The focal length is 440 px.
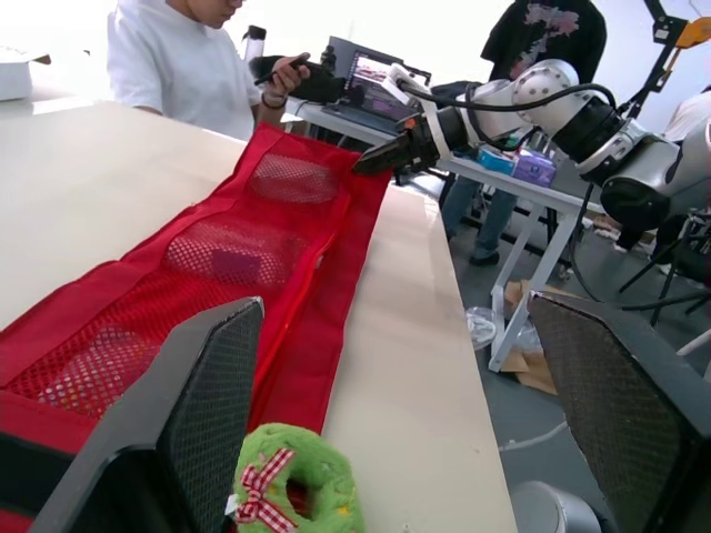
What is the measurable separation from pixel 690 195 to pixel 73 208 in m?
0.55

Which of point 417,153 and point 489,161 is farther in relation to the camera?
point 489,161

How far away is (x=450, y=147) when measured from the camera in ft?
1.56

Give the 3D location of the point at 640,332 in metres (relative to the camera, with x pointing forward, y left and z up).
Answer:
(0.071, -0.046, -0.010)

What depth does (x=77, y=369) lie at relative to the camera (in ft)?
0.75

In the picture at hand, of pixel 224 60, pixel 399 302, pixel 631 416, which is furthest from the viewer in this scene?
pixel 224 60

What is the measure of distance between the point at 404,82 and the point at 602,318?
46.0 centimetres

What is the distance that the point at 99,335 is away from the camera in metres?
0.25

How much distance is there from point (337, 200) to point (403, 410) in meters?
0.28

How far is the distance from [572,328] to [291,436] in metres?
0.16

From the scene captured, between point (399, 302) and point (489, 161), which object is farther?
point (489, 161)

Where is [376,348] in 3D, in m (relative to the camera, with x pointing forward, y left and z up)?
(0.340, -0.015, -0.061)

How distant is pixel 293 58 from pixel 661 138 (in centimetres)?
86.9

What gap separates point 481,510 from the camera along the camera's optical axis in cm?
23.8

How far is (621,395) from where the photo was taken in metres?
0.07

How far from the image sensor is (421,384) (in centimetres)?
31.7

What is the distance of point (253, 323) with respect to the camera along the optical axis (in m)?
0.10

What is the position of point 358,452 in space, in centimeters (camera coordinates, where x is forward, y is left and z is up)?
(24.7, -0.1, -10.3)

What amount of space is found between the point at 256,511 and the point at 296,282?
0.19 m

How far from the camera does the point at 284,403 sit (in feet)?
0.85

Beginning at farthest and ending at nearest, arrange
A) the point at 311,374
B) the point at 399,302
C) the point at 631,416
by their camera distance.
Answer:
the point at 399,302
the point at 311,374
the point at 631,416

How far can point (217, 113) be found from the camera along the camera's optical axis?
3.464 feet

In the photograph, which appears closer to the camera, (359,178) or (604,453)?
(604,453)
